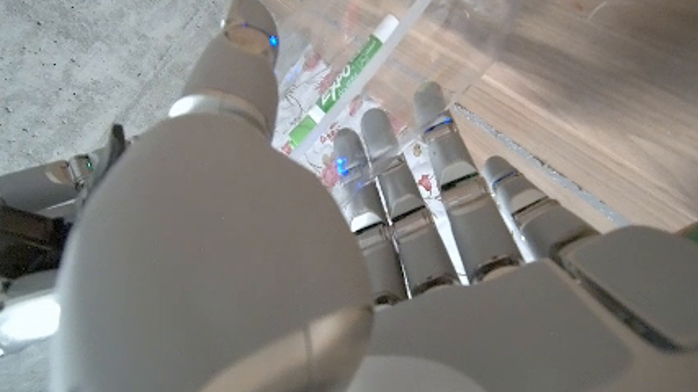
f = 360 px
[INFO] the spot at pixel [592, 103] depth estimate: 6.4 inches
[INFO] straight-line distance the spot at pixel [100, 12] to the spot at pixel [661, 216]: 33.0 inches
[INFO] estimated 3D distance, the spot at pixel [33, 353] to the spot at pixel [41, 273]: 45.6 inches
[INFO] distance from camera to the spot at pixel [41, 273]: 6.8 inches
